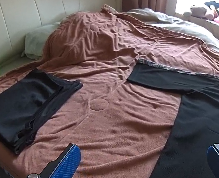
<question>Would you say the folded black garment at (25,106) sits under 20 centimeters away from the camera? True or false?</question>
<answer>false</answer>
<question>Find the depth of the cream padded headboard at (30,5). (in centimetres) Reply in plain English.</question>
<answer>That's 64.8 centimeters.</answer>
<question>distance camera the point at (21,47)
(in centimetres) Reply in plain English.</question>
<answer>About 69.2 centimeters from the camera.</answer>
<question>How far is it from the cream padded headboard at (30,5) over to the folded black garment at (25,106) (centimetres)? Reply in plain English.</question>
<answer>Around 59.3 centimeters.</answer>
<question>I'm wondering how far the point at (43,35) is from the point at (156,20). (in centimetres) Reply in plain English.</question>
<answer>I get 88.3 centimeters.</answer>
<question>Depth to the point at (148,6), please. (in centimetres) Reply in plain English.</question>
<answer>About 145.0 centimeters from the camera.</answer>
<question>What distance is the point at (127,139) from the camera at (centimetres)? Reply in plain English.</question>
<answer>Depth: 31.5 centimeters.</answer>
<question>Which is the more distant of the point at (43,71) and the point at (156,20)? Reply in plain English.</question>
<answer>I think the point at (156,20).</answer>
